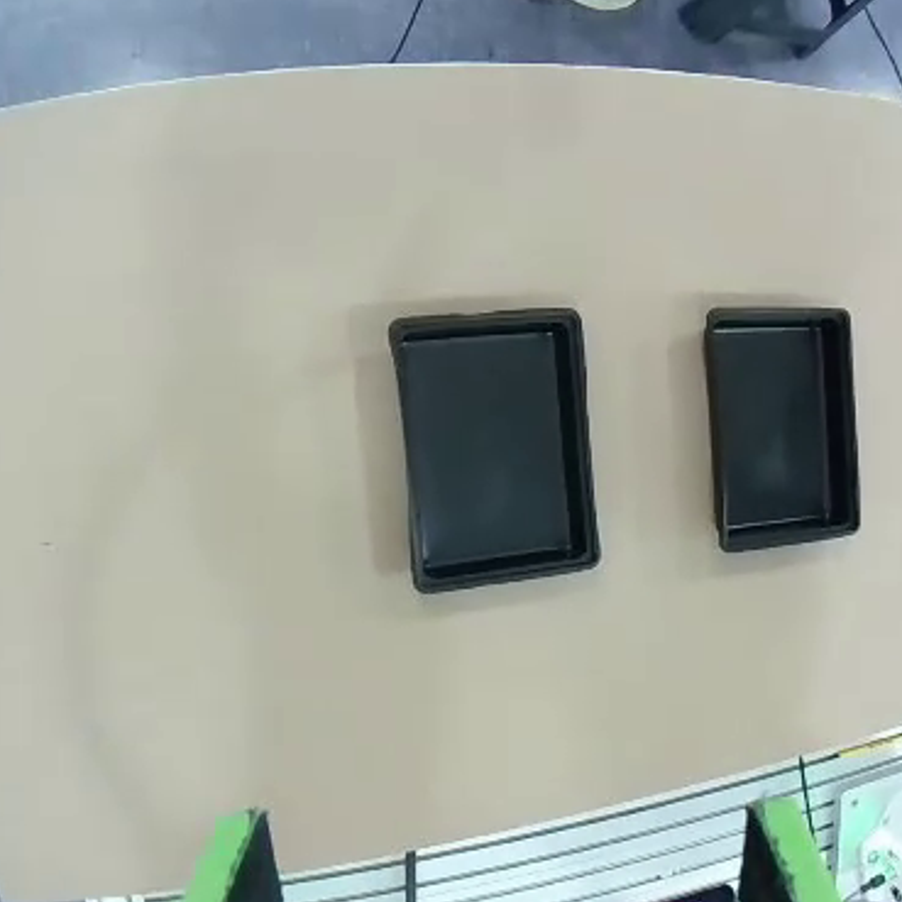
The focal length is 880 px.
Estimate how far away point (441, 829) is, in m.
0.676
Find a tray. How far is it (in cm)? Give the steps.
Position in the image: (495, 421)
Opposite edges: (483, 316), (509, 581)
Apparent size = √((509 - 483)² + (581 - 316)²) = 266 px
Actual size ≈ 18.8 cm
Distance = focal length × actual size / apparent size = 880 × 18.8 / 266 = 62.2 cm
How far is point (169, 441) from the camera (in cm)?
57.5
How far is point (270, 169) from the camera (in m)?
0.564
